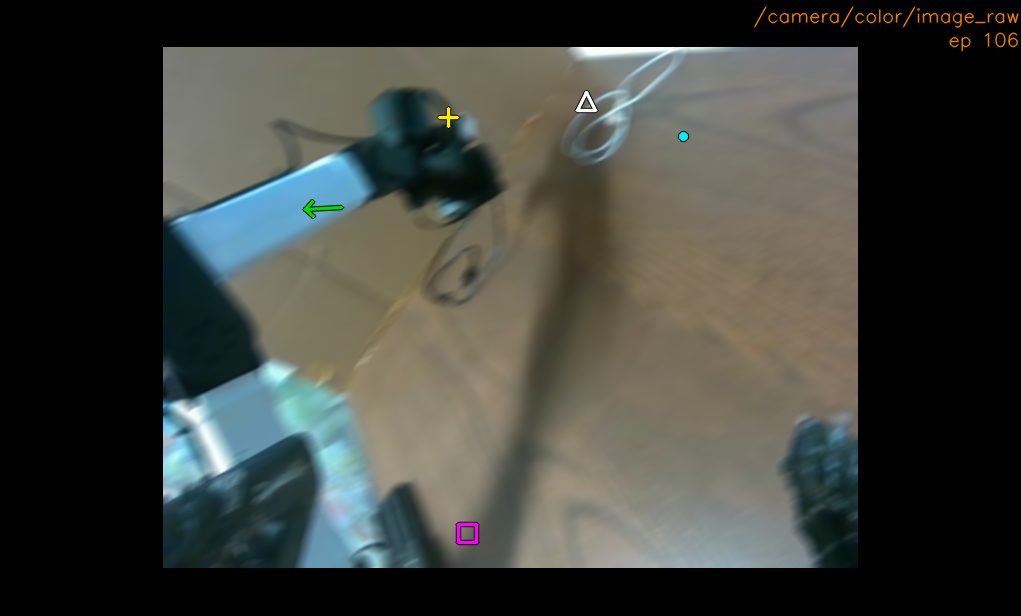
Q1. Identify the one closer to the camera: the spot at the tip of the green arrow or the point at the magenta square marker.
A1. the spot at the tip of the green arrow

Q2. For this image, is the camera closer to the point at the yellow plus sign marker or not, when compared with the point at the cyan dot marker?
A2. no

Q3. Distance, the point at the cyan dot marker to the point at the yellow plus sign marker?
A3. 392 mm

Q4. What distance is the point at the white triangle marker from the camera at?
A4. 803 mm

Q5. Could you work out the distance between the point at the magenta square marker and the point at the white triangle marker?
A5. 694 mm

